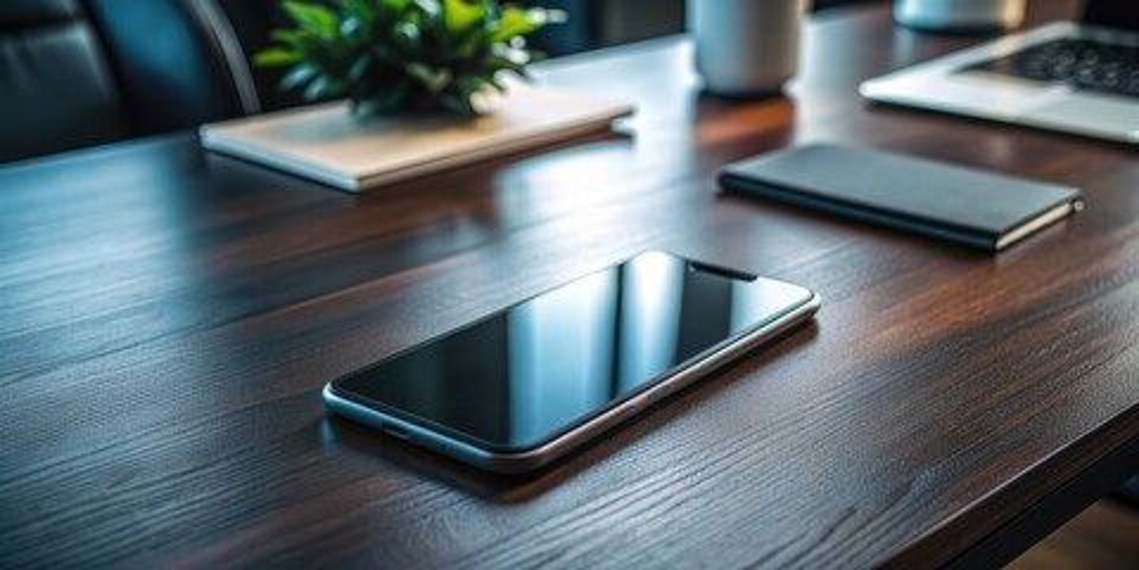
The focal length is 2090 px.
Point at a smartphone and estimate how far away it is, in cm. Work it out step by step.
Location: (570, 362)
Edge pixels: (333, 409), (817, 295)
Span in the image = √((817 - 333)² + (409 - 295)²) = 497 px
Actual span ≈ 14.3 cm
Depth = focal length × actual span / span in the image = 2090 × 14.3 / 497 = 60.1 cm
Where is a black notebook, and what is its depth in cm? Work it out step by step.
Location: (905, 193)
Edge pixels: (724, 169), (1080, 207)
Span in the image = √((1080 - 724)² + (207 - 169)²) = 358 px
Actual span ≈ 12.6 cm
Depth = focal length × actual span / span in the image = 2090 × 12.6 / 358 = 73.6 cm
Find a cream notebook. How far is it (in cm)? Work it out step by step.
Location: (409, 136)
Edge pixels: (205, 146), (632, 108)
Span in the image = √((632 - 205)² + (146 - 108)²) = 429 px
Actual span ≈ 16.6 cm
Depth = focal length × actual span / span in the image = 2090 × 16.6 / 429 = 80.9 cm
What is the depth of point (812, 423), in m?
0.580
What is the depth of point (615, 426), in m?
0.575
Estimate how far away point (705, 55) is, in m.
0.908
